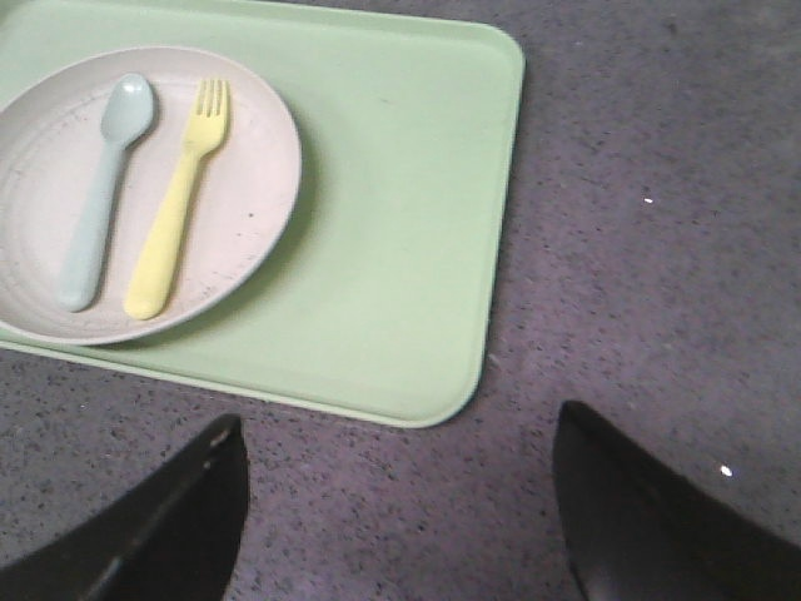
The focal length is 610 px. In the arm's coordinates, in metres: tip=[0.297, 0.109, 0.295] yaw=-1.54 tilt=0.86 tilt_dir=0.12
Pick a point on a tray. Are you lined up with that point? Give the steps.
Tray: at (359, 322)
Where the gripper would land if lowered vertically: (456, 551)
Gap right in the picture ~ -0.044 m
Gap up in the picture ~ 0.110 m
Picture right, in the arm's axes = (cos(yaw), sin(yaw)) = (cos(-1.54), sin(-1.54)) = (0.031, -1.000)
Picture up, in the arm's axes = (-sin(yaw), cos(yaw)) = (1.000, 0.031)
Move = gap right * picture right + gap up * picture up = -0.044 * (0.031, -1.000) + 0.110 * (1.000, 0.031) = (0.109, 0.047) m
New position = tip + move = (0.297, 0.109) + (0.109, 0.047) = (0.406, 0.156) m
Distance to move = sqrt(0.109**2 + 0.047**2) = 0.119 m
Lined up (within 0.02 m)? 0.119 >= 0.02, so no
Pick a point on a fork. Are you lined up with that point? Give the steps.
Fork: at (204, 134)
Where the gripper would land if lowered vertically: (456, 551)
Gap right in the picture ~ -0.137 m
Gap up in the picture ~ 0.234 m
Picture right, in the arm's axes = (cos(yaw), sin(yaw)) = (cos(-1.54), sin(-1.54)) = (0.031, -1.000)
Picture up, in the arm's axes = (-sin(yaw), cos(yaw)) = (1.000, 0.031)
Move = gap right * picture right + gap up * picture up = -0.137 * (0.031, -1.000) + 0.234 * (1.000, 0.031) = (0.230, 0.144) m
New position = tip + move = (0.297, 0.109) + (0.230, 0.144) = (0.527, 0.253) m
Distance to move = sqrt(0.230**2 + 0.144**2) = 0.271 m
Lined up (within 0.02 m)? 0.271 >= 0.02, so no
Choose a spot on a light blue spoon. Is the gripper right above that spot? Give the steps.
Light blue spoon: at (129, 113)
Where the gripper would land if lowered vertically: (456, 551)
Gap right in the picture ~ -0.183 m
Gap up in the picture ~ 0.249 m
Picture right, in the arm's axes = (cos(yaw), sin(yaw)) = (cos(-1.54), sin(-1.54)) = (0.031, -1.000)
Picture up, in the arm's axes = (-sin(yaw), cos(yaw)) = (1.000, 0.031)
Move = gap right * picture right + gap up * picture up = -0.183 * (0.031, -1.000) + 0.249 * (1.000, 0.031) = (0.243, 0.191) m
New position = tip + move = (0.297, 0.109) + (0.243, 0.191) = (0.540, 0.300) m
Distance to move = sqrt(0.243**2 + 0.191**2) = 0.309 m
Lined up (within 0.02 m)? 0.309 >= 0.02, so no
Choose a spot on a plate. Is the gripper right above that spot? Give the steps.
Plate: at (51, 143)
Where the gripper would land if lowered vertically: (456, 551)
Gap right in the picture ~ -0.232 m
Gap up in the picture ~ 0.234 m
Picture right, in the arm's axes = (cos(yaw), sin(yaw)) = (cos(-1.54), sin(-1.54)) = (0.031, -1.000)
Picture up, in the arm's axes = (-sin(yaw), cos(yaw)) = (1.000, 0.031)
Move = gap right * picture right + gap up * picture up = -0.232 * (0.031, -1.000) + 0.234 * (1.000, 0.031) = (0.227, 0.239) m
New position = tip + move = (0.297, 0.109) + (0.227, 0.239) = (0.524, 0.348) m
Distance to move = sqrt(0.227**2 + 0.239**2) = 0.330 m
Lined up (within 0.02 m)? 0.330 >= 0.02, so no
